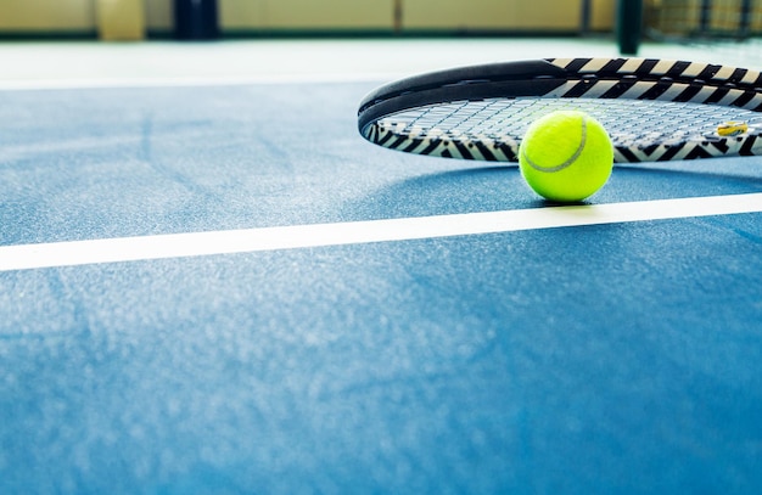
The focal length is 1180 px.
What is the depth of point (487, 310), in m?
0.67
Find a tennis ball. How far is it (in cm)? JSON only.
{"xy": [566, 156], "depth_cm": 82.9}
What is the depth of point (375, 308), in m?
0.68
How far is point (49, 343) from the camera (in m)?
0.64
